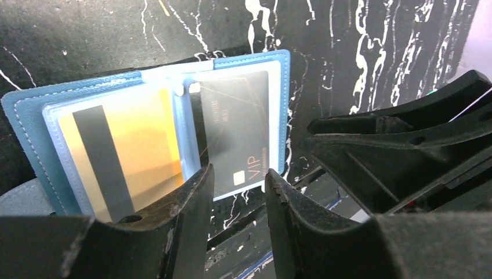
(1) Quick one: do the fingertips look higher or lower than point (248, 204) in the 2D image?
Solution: higher
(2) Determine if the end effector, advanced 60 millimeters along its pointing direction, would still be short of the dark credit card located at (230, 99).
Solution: no
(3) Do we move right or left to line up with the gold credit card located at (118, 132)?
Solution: left
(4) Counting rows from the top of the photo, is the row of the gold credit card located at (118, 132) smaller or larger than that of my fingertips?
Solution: smaller
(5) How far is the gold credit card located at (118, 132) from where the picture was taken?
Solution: 122 millimeters
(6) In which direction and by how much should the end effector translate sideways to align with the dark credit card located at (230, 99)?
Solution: left: 5 millimeters
